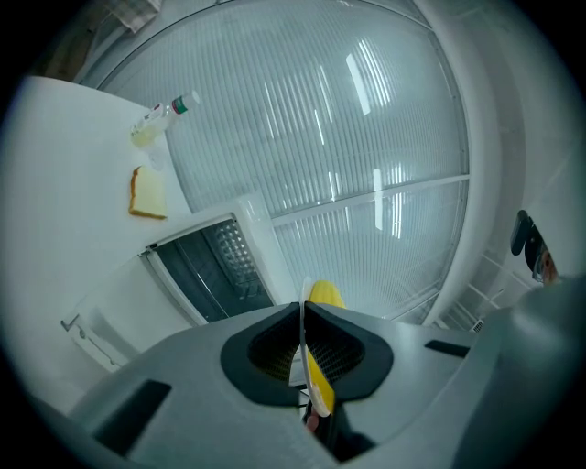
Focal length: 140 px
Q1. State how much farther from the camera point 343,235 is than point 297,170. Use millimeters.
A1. 122

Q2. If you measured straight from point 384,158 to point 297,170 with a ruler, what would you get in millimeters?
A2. 353

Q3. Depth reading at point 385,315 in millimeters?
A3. 888

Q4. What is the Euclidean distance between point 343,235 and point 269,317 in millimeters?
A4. 534

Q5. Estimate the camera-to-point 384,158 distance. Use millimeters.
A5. 450

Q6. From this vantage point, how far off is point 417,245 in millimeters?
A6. 660

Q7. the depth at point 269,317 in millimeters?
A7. 81

